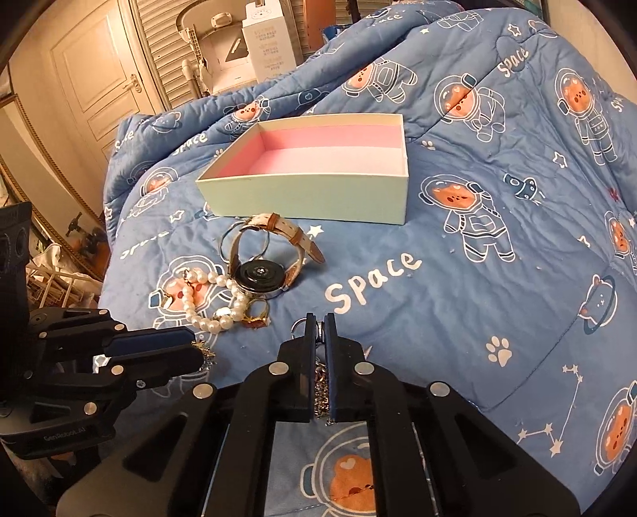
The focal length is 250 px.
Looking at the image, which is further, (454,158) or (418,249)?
(454,158)

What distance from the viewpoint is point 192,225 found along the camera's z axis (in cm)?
24.9

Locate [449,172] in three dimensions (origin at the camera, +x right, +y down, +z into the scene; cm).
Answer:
(14.9, -9.6, 23.8)

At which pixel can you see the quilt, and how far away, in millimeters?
(498,259), 159 millimeters

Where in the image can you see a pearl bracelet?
(211, 314)

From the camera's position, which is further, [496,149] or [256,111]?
[256,111]

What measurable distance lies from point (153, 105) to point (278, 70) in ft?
5.742

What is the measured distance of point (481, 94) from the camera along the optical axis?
0.699 feet

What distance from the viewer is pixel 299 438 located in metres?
0.111

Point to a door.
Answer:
[92,80]

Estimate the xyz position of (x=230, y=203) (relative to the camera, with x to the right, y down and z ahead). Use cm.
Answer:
(-8.7, -5.4, 23.1)

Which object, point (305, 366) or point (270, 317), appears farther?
point (270, 317)

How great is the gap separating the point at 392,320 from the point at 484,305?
0.070 metres

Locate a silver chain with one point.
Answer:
[321, 382]

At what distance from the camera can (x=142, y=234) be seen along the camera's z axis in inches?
9.87

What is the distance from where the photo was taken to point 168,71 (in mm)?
925

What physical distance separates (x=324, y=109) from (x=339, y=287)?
0.305 meters

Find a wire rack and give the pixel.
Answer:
(60, 282)

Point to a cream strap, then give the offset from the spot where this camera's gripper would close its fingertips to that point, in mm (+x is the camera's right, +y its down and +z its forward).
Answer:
[263, 275], offset (-43, -23, 55)

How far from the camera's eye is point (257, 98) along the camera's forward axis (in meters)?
0.354

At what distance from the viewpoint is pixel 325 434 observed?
0.367ft

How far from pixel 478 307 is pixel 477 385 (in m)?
0.055

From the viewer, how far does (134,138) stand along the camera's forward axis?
12.33 inches
